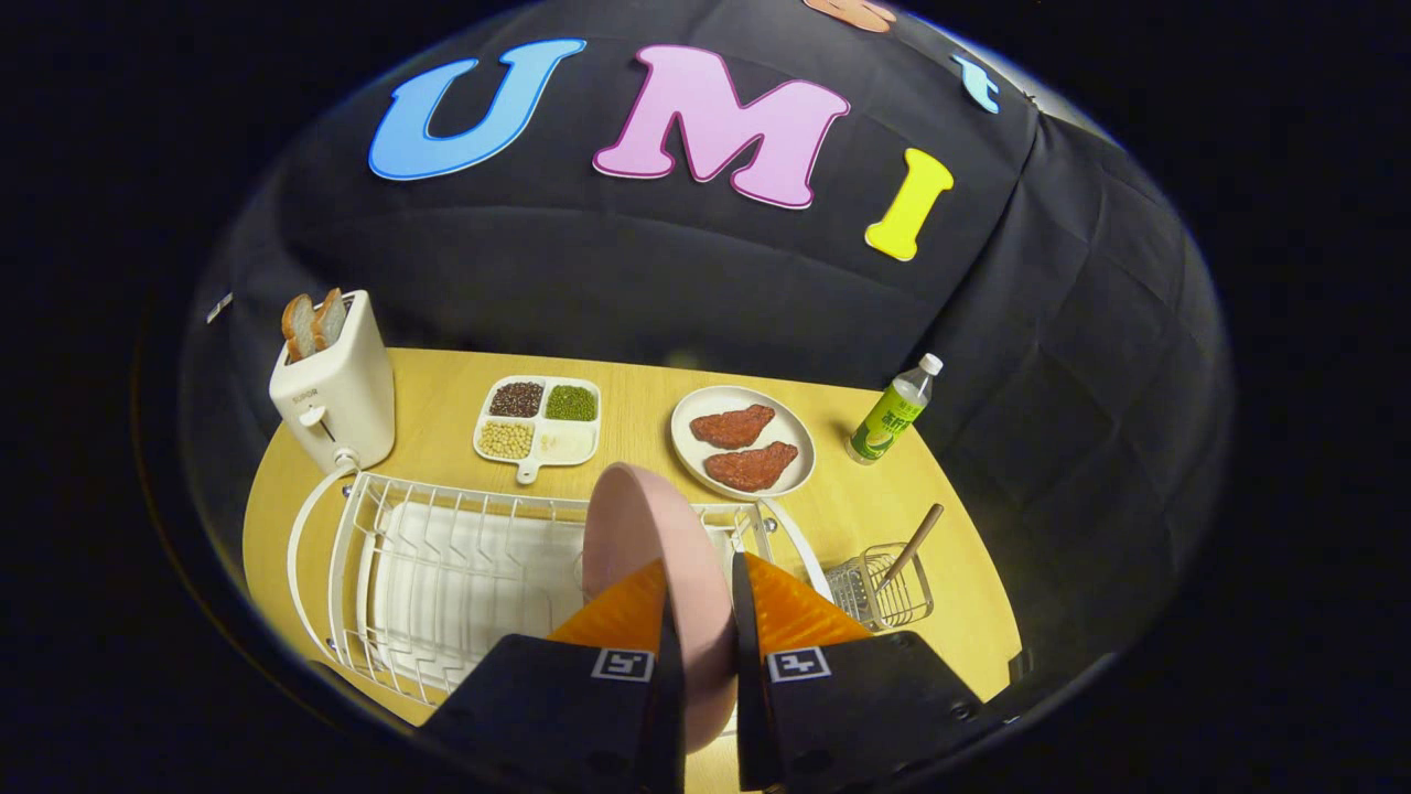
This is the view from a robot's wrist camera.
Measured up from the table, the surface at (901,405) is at 12.7 centimetres.
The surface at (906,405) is 13.1 centimetres above the table.
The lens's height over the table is 34.6 centimetres.
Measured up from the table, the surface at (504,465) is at 0.0 centimetres.
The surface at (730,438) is 1.8 centimetres above the table.
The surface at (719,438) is 1.8 centimetres above the table.
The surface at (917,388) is 15.8 centimetres above the table.
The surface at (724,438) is 1.8 centimetres above the table.
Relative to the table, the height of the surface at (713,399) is 1.8 centimetres.
